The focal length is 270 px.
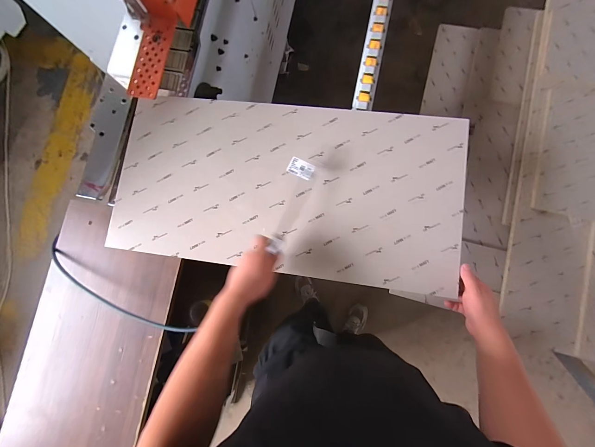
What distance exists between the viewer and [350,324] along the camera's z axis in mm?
1373

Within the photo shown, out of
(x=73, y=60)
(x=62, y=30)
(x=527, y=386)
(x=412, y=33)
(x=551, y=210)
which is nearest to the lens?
(x=527, y=386)

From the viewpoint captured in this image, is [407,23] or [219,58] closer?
[219,58]

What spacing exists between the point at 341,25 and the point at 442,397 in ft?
7.026

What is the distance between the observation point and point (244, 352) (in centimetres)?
138.5

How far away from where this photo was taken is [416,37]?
1.624 meters

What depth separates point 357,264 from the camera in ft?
1.972

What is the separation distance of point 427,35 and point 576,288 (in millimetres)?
1535

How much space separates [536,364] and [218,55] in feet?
6.574

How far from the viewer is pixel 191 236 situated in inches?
25.67

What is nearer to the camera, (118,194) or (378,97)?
(118,194)

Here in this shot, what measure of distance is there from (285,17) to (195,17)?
3.078ft

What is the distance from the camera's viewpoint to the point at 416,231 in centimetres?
59.8

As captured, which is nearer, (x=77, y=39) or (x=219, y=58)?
(x=219, y=58)

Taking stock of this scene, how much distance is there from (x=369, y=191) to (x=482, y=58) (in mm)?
944

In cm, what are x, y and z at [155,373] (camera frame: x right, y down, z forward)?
(-34.4, 36.0, 64.2)

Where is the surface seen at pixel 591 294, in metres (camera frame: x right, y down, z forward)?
(0.919, 0.221, 0.832)

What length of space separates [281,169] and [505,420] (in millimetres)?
612

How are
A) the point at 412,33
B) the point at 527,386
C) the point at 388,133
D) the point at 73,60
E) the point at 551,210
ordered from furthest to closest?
the point at 73,60 → the point at 412,33 → the point at 551,210 → the point at 388,133 → the point at 527,386

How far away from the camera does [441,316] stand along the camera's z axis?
1.394 meters

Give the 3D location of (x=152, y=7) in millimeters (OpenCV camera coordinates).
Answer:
(-353, -525, 647)

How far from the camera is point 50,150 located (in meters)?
1.729

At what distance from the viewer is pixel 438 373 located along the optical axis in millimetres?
1371
